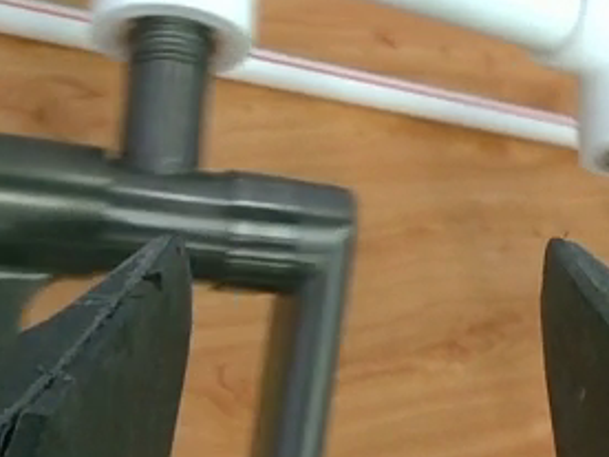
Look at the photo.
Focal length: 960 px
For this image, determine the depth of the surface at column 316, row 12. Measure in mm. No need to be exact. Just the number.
748
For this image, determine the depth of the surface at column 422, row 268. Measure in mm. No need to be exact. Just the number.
707
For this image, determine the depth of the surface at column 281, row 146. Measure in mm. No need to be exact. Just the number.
689
